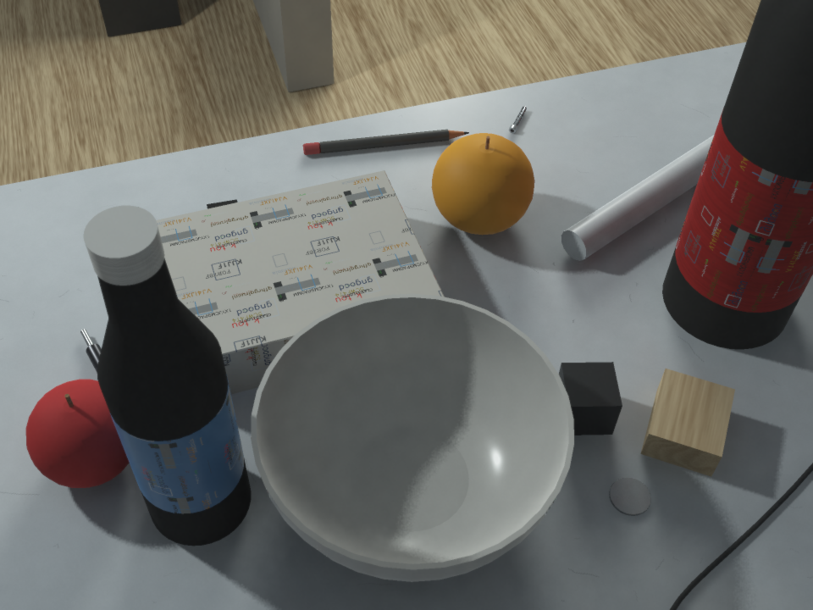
the box seen at (x=290, y=264) camera range	642 mm
the block seen at (x=688, y=422) camera range	594 mm
the bottle seen at (x=165, y=385) camera range	448 mm
